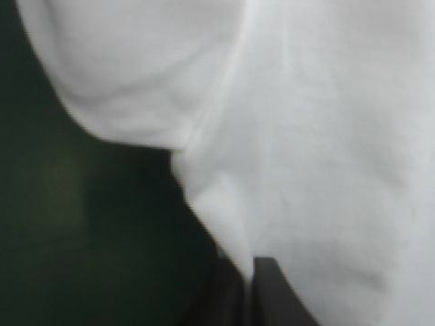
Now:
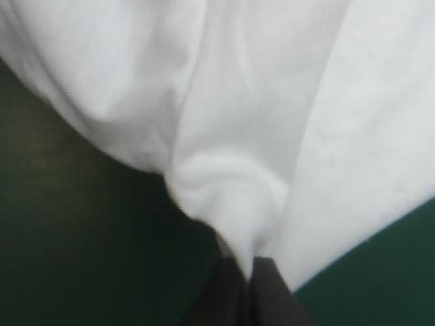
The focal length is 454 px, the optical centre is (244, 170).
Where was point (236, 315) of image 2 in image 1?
on the gripper
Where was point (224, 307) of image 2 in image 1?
on the gripper
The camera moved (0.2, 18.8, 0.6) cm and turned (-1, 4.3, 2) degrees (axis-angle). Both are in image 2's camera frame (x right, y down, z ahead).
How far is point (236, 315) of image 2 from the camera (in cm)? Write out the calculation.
Match in image 1: it moves with the camera, so can't triangulate
Depth by eye ≈ 9.0 cm
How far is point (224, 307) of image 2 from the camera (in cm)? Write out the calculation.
Match in image 1: it moves with the camera, so can't triangulate
Depth by eye ≈ 9.0 cm
